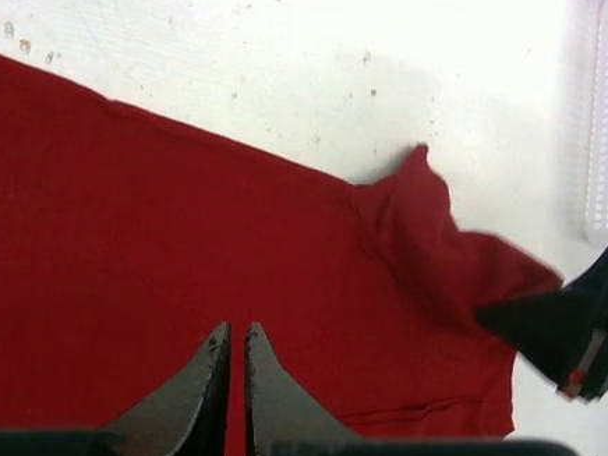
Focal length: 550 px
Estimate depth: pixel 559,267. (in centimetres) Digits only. 61
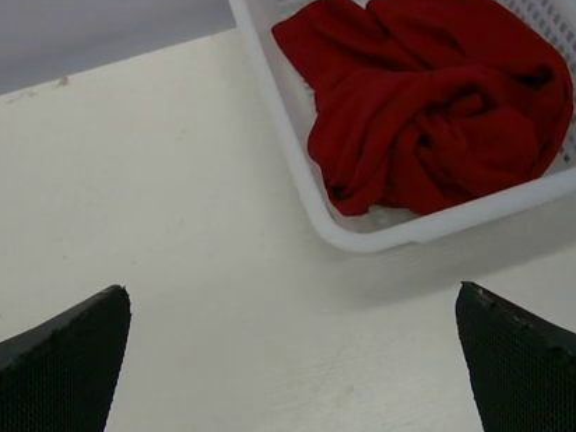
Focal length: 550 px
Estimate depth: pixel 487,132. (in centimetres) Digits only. 41
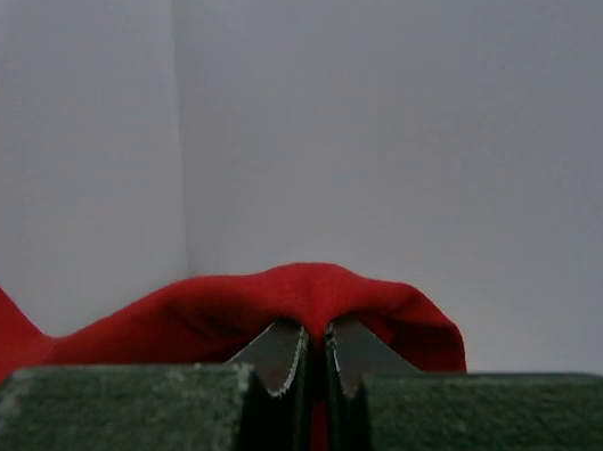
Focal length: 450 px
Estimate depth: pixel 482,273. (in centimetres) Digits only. 66
